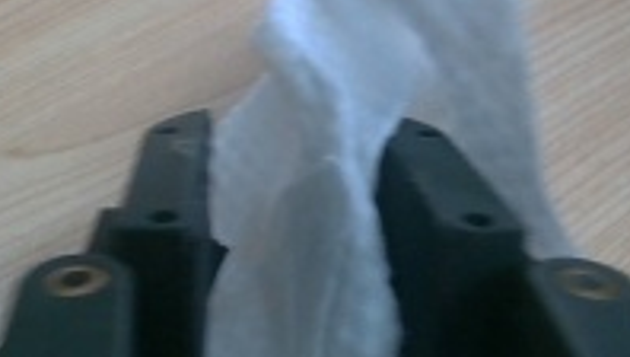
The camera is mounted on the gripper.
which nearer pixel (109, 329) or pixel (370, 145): pixel (109, 329)
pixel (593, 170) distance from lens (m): 0.158
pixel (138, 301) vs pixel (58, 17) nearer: pixel (138, 301)
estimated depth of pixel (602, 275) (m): 0.075
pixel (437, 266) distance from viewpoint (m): 0.079
